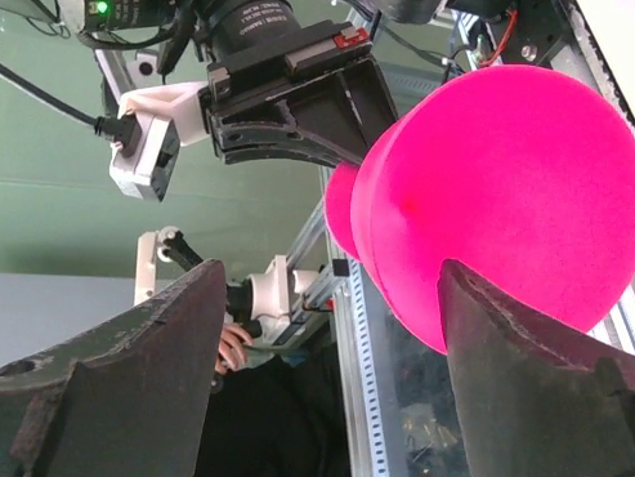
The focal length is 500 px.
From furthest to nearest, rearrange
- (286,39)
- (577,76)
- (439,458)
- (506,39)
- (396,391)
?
(396,391) > (439,458) > (506,39) > (577,76) > (286,39)

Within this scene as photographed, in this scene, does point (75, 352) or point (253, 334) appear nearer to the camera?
point (75, 352)

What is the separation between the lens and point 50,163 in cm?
149.3

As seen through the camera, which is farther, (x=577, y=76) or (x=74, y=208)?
(x=74, y=208)

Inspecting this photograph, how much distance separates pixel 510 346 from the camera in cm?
8.6

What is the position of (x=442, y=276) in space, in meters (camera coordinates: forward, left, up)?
(0.138, -0.035, -0.010)

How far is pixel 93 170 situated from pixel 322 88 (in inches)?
56.81

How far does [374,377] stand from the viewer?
0.70 metres

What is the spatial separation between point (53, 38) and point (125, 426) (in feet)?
3.41

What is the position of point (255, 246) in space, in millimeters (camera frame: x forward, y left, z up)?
(2046, 247, -32)

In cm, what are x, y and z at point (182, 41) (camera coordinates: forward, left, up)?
(31.0, 8.4, 12.3)

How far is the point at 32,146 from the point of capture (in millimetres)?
1423

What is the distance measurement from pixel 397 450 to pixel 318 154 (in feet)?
1.54

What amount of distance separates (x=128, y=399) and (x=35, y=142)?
1557 mm

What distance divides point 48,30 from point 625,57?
0.92 metres

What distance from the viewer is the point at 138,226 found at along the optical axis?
184.3 centimetres

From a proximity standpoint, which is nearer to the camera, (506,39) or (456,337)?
(456,337)

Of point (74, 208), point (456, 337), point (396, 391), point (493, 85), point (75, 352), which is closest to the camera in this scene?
point (75, 352)

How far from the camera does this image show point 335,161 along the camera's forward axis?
0.29 m

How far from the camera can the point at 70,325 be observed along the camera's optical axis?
1895 mm

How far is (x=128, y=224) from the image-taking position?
1.83 meters

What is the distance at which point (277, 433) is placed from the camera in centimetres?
103.9

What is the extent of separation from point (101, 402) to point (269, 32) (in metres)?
0.25
